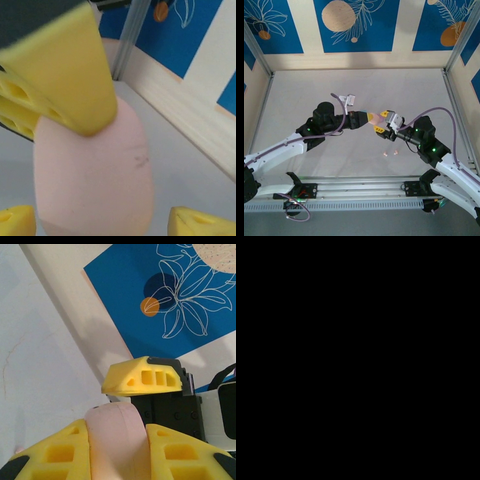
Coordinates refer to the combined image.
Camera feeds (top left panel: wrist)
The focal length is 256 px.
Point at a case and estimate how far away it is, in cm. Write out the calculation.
Location: (93, 192)
Edge pixels: (35, 192), (151, 172)
Size in pixels = √((151 − 35)² + (192 − 172)²) = 118 px
Physical size ≈ 3.8 cm
Distance from the camera = focal length × physical size ÷ size in pixels = 256 × 3.8 ÷ 118 = 8.2 cm
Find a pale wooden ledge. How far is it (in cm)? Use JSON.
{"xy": [203, 120], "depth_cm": 68.8}
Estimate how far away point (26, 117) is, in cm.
11.7
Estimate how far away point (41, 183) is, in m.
0.081
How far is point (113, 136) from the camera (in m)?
0.083
